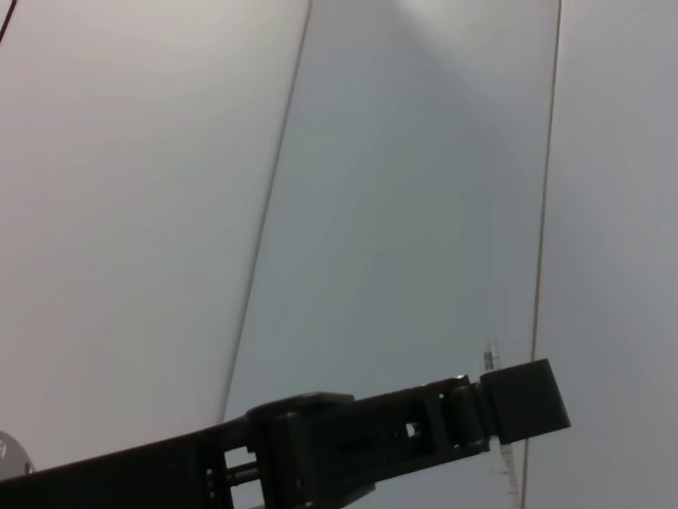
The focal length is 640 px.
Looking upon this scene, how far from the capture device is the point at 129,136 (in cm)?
75.2

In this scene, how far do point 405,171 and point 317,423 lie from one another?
0.61 m

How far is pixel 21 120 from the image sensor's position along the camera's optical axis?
2.240 feet

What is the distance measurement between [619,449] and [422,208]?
1.002ft

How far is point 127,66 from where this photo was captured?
760 millimetres

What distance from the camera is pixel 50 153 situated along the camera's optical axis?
0.70 metres

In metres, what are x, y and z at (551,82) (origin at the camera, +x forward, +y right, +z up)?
(0.612, 0.194, 0.165)

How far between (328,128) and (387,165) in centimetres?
13.6

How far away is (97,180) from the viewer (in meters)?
0.72

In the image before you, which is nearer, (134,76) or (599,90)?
(599,90)

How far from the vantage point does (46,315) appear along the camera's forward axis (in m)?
0.67

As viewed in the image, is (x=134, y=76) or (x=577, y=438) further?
(x=134, y=76)

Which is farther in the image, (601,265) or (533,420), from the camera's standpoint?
(601,265)

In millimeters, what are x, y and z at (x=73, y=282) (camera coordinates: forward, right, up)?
(694, -292, -28)

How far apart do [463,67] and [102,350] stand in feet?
1.64

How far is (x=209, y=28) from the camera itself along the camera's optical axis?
0.84 metres

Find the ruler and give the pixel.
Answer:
[497, 366]

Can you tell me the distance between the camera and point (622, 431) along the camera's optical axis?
0.46 meters
